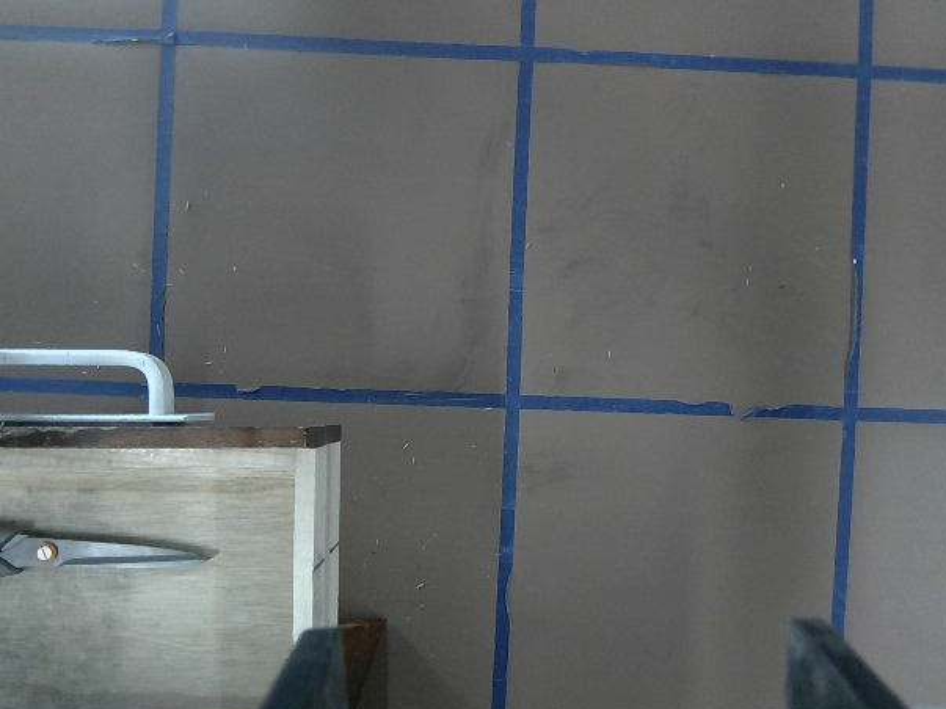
- How far is it, along the gripper's heading, from the fingertips to the scissors at pixel <22, 549>? Round it.
- 20cm.
- Align with the scissors at pixel <22, 549>: left or right?
- Left.
